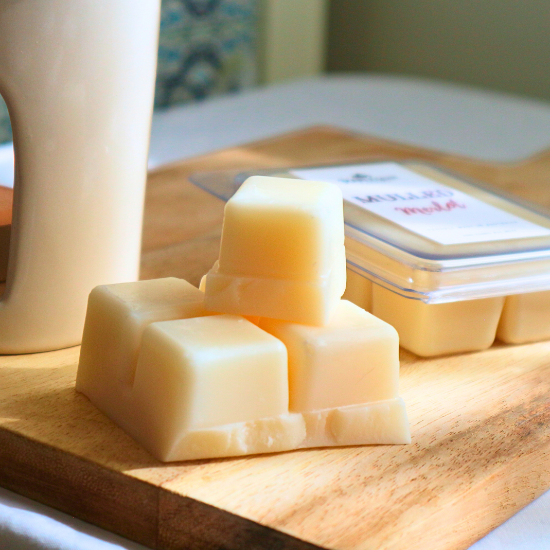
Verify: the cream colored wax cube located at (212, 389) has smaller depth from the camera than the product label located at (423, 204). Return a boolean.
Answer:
True
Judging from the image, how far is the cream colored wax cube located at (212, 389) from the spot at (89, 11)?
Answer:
103 millimetres
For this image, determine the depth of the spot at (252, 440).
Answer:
300 millimetres
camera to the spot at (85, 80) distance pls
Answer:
326 millimetres
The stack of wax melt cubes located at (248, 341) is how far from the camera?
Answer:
295 millimetres
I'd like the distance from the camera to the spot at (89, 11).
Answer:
321 millimetres
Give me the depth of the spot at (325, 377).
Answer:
300 millimetres
